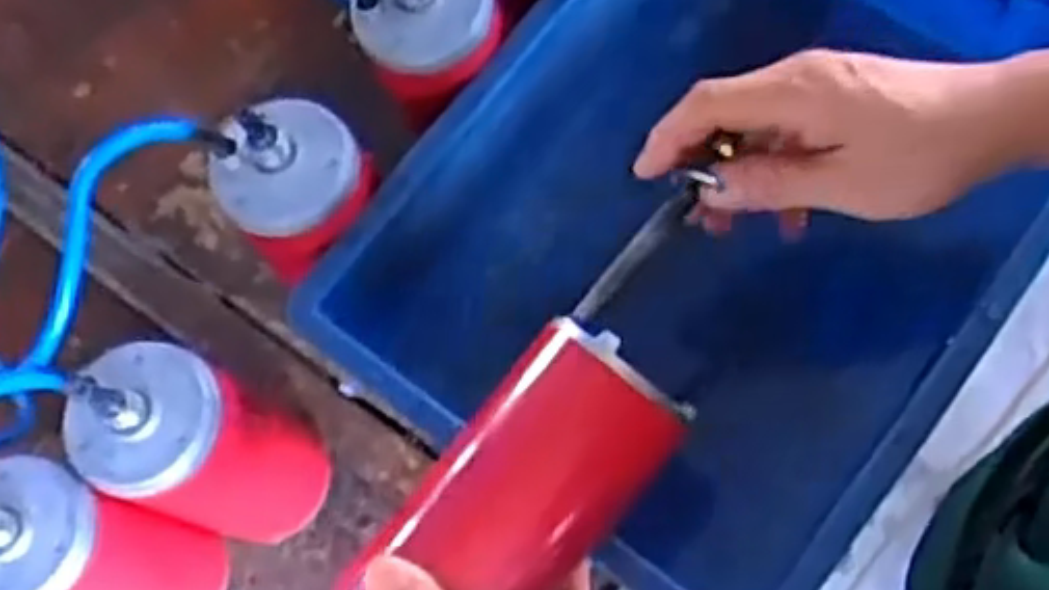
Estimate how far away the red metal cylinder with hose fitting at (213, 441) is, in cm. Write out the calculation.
Edges: (67, 394), (330, 487)
Physical size ~ 14.8 cm
Size in the image = sqrt((330 - 67)**2 + (487 - 394)**2) = 279 px
Focal length ~ 1260 px
Depth = focal length * physical size / size in the image = 1260 * 14.8 / 279 = 66.8 cm
